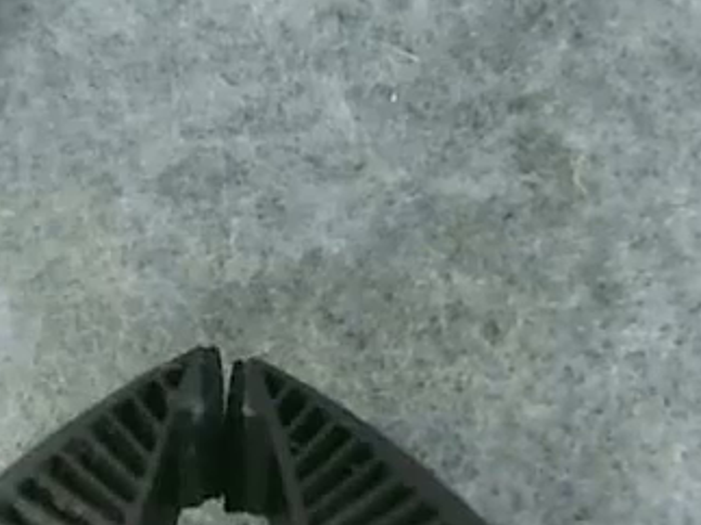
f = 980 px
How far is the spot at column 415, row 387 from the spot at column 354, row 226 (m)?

0.024 metres

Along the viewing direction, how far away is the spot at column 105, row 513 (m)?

0.098 metres

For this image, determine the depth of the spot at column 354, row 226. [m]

0.142 metres

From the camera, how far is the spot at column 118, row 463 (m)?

0.109 metres

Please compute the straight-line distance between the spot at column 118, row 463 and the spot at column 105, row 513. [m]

0.011 metres

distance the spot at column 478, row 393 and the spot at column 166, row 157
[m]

0.057 metres

